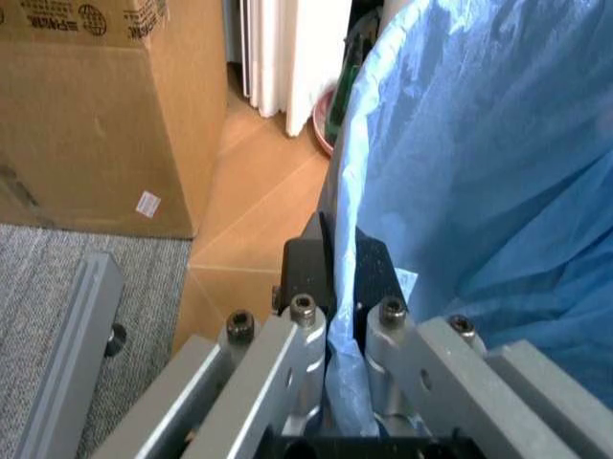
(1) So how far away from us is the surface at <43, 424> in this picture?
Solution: 13.7 inches.
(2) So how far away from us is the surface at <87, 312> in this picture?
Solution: 16.1 inches.
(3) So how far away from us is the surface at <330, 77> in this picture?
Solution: 30.0 inches.
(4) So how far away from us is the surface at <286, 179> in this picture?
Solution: 26.9 inches.
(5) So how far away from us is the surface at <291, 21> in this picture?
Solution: 23.8 inches.
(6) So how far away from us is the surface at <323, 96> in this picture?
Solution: 30.5 inches.
